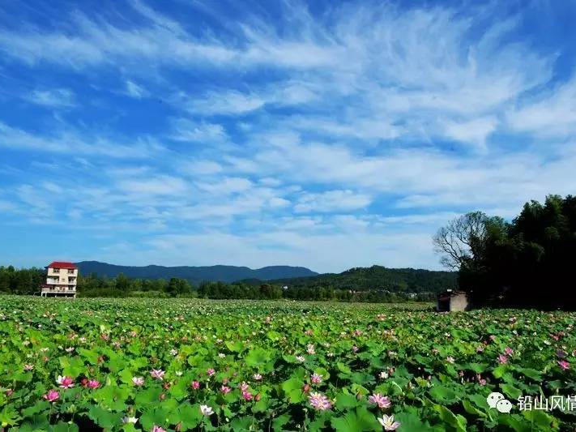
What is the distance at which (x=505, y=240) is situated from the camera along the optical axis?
1674 inches

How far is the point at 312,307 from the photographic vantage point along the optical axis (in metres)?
27.4

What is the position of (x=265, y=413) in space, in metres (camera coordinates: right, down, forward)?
(-0.19, 1.68, 3.59)

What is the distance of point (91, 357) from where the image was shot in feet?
19.4

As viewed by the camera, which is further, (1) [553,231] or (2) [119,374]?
(1) [553,231]

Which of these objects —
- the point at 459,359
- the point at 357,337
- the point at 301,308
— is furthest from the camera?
the point at 301,308

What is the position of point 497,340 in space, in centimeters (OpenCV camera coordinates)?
(427, 255, 875)

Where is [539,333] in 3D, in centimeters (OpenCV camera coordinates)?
(651, 304, 1112)

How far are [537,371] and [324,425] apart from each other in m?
3.50

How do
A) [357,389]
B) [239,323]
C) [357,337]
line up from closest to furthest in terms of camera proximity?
[357,389] → [357,337] → [239,323]

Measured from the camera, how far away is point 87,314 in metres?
15.0

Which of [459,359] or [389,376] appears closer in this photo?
[389,376]

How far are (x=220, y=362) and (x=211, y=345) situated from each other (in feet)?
6.45

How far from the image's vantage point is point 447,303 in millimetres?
37034

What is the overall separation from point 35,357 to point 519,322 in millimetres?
13505

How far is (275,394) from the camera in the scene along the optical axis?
166 inches

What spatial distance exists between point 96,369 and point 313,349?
3279 mm

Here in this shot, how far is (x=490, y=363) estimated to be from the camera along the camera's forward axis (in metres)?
5.94

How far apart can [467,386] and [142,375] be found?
3.75m

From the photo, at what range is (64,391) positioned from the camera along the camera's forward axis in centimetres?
386

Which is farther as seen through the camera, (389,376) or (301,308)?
(301,308)

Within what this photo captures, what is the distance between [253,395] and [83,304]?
2586 cm

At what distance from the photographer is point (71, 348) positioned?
6713mm
